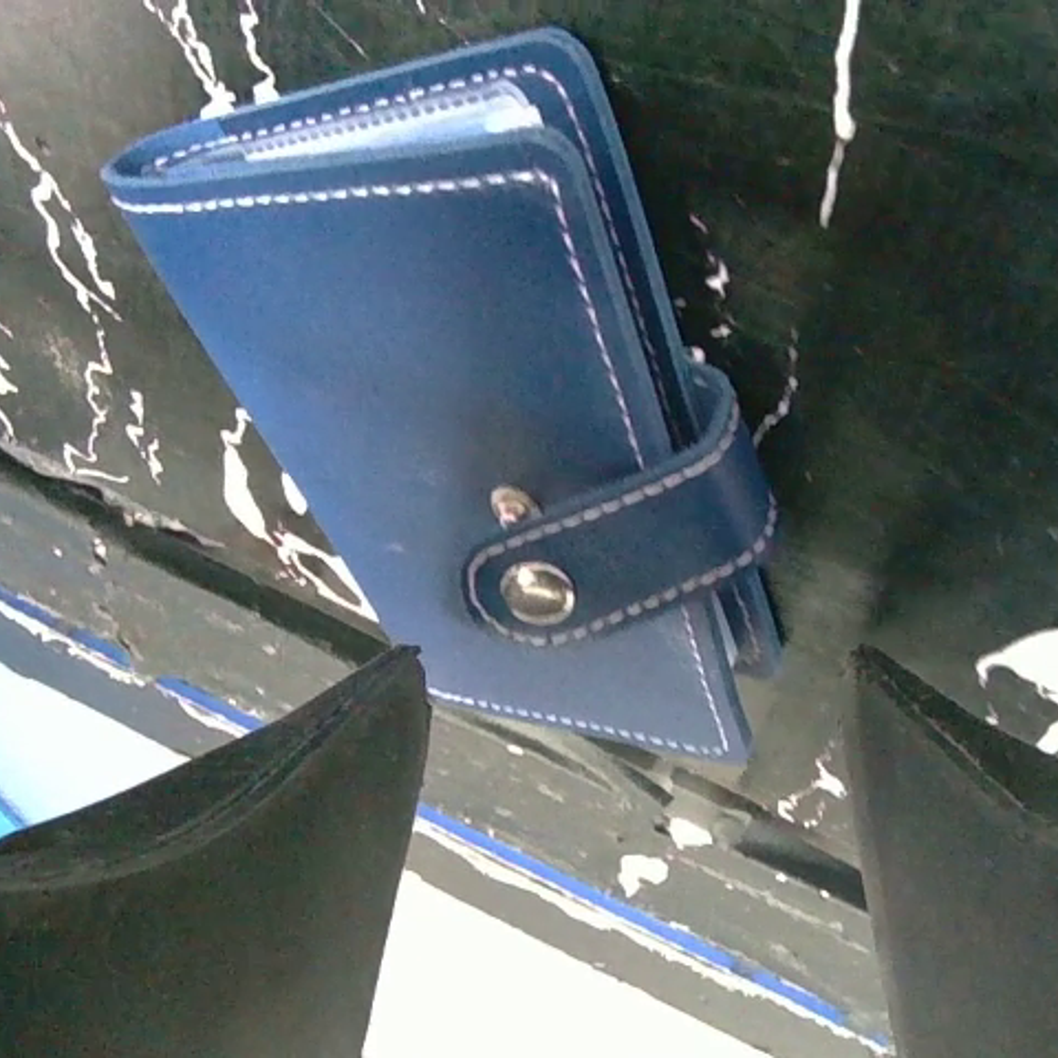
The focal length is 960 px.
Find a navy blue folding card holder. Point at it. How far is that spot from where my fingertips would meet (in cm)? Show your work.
Where the fingertips would meet: pixel (631, 661), depth ≈ 14.9 cm
Navy blue folding card holder: pixel (391, 230), depth ≈ 10.7 cm
Forward = object depth - fingertip depth = 10.7 - 14.9 = -4.2 cm
Right of the fingertips ≈ -2.6 cm
Down from the fingertips ≈ -5.4 cm
Total distance = √(forward² + right² + down²) = √((-4.2)² + (-2.6)² + (-5.4)²) = 7.3 cm
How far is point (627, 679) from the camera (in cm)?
15.4
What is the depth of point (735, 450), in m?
0.120
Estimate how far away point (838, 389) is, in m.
0.122
